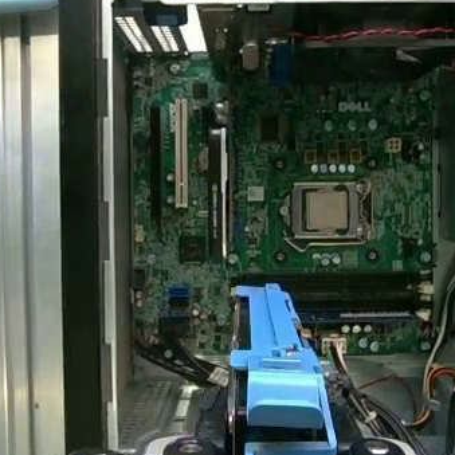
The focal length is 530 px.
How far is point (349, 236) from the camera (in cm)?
42.7
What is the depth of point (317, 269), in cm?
43.2
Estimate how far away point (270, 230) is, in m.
0.432
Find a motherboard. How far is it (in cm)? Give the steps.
Location: (293, 185)
Opposite edges: (133, 205), (432, 205)
Size in pixels = 432 − 133 = 299 px
Actual size ≈ 24.3 cm
Depth = focal length × actual size ÷ size in pixels = 530 × 24.3 ÷ 299 = 43.1 cm
